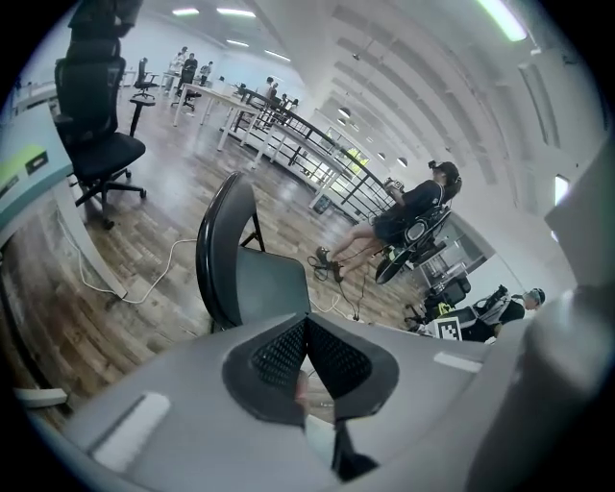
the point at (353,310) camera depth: 139 cm
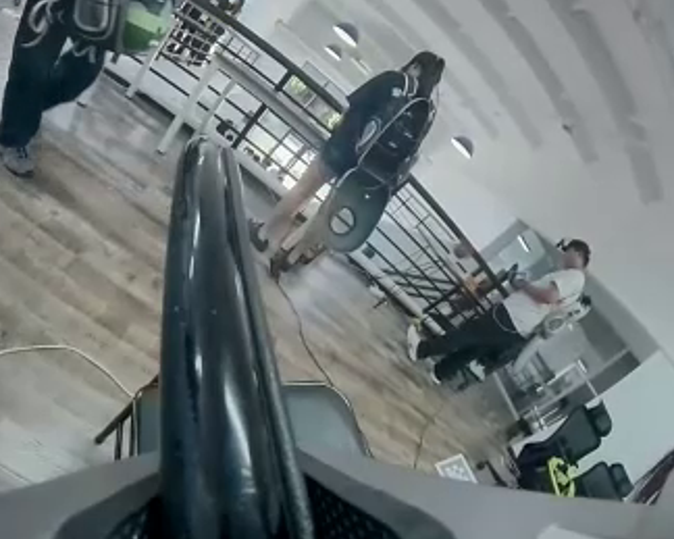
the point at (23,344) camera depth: 54 cm
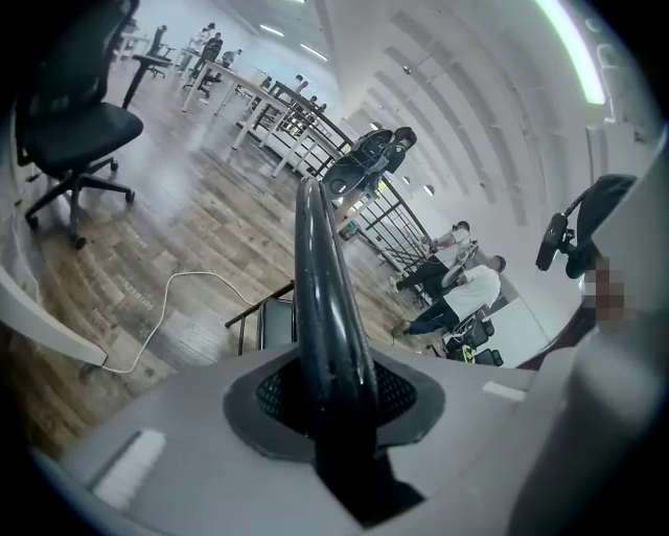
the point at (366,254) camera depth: 253 cm
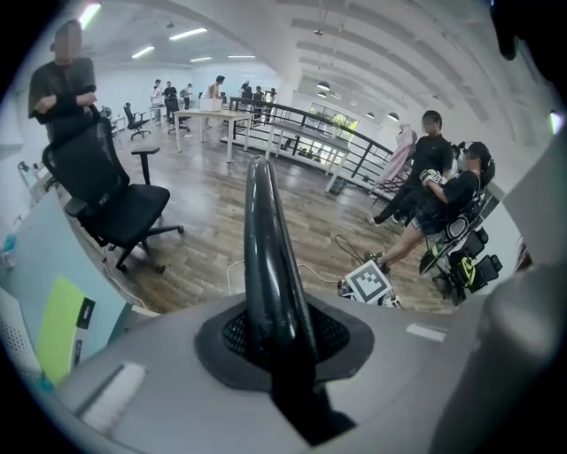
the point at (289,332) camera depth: 7 cm
